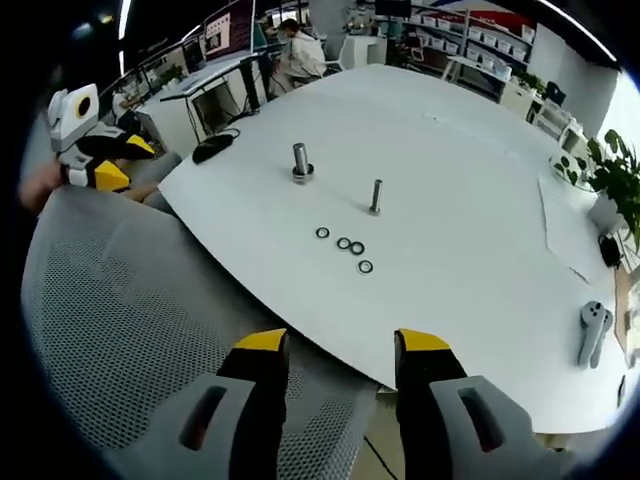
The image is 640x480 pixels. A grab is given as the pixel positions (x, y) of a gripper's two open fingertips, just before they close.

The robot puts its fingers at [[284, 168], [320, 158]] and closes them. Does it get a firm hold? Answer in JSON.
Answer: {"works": true}

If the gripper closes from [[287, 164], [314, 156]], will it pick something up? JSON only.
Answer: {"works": true}

